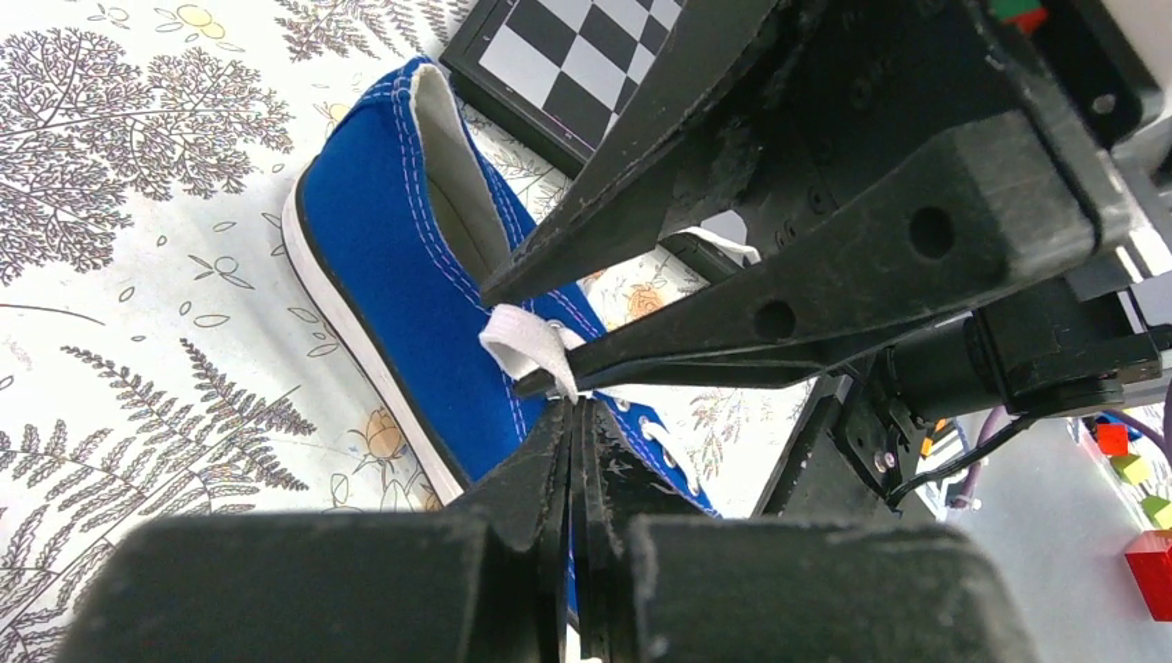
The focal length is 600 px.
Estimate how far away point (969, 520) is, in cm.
43.8
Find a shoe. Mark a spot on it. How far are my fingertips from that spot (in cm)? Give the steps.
Where the fingertips would meet: at (580, 412), depth ≈ 14.9 cm
Shoe: at (401, 192), depth ≈ 18.6 cm
Ahead = object depth - fingertip depth = 18.6 - 14.9 = 3.7 cm
Right of the fingertips ≈ -5.7 cm
Down from the fingertips ≈ -6.4 cm
Distance = sqrt(ahead^2 + right^2 + down^2) = sqrt(3.7^2 + (-5.7)^2 + (-6.4)^2) = 9.3 cm
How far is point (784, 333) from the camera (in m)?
0.11
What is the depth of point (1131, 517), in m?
0.65
